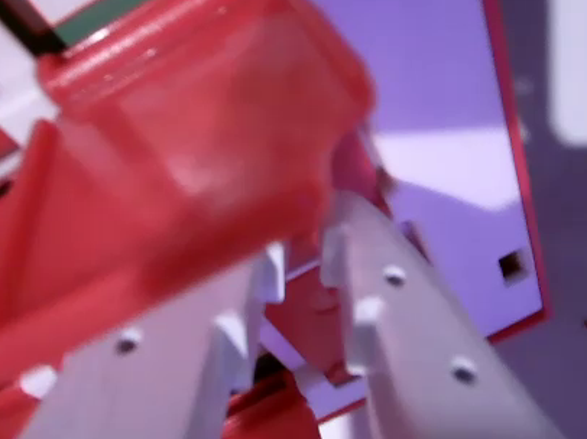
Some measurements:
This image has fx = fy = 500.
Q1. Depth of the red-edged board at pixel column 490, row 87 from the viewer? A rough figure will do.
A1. 67 millimetres

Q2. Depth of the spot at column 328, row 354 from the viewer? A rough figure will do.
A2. 100 millimetres

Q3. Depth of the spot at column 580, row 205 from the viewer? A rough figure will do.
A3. 117 millimetres

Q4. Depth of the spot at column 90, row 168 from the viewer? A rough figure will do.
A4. 44 millimetres

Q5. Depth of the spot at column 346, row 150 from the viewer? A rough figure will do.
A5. 65 millimetres

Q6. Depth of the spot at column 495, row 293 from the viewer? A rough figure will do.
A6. 100 millimetres

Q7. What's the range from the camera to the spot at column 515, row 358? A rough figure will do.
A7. 121 millimetres

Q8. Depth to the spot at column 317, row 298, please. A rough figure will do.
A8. 86 millimetres

